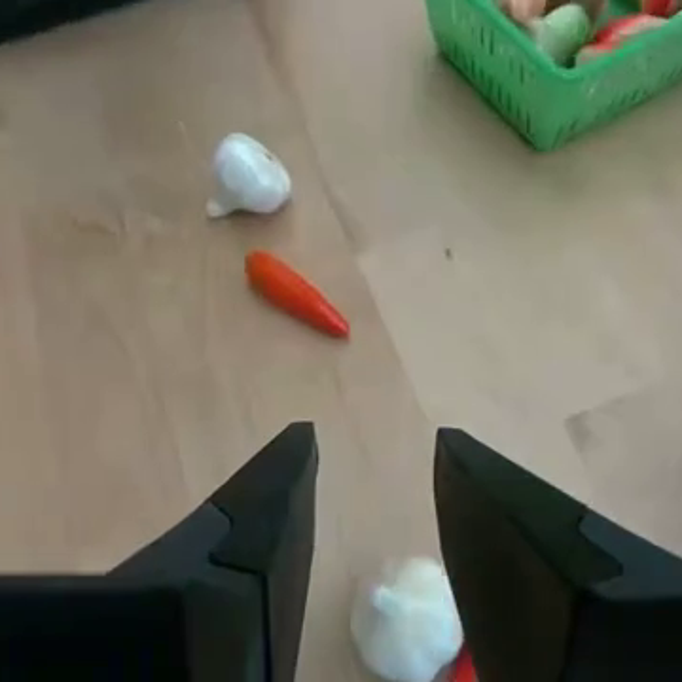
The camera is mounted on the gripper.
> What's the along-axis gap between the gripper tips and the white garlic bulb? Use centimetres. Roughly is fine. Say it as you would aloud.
Seventeen centimetres
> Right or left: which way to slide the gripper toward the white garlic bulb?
Left
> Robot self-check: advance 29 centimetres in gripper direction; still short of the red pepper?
No
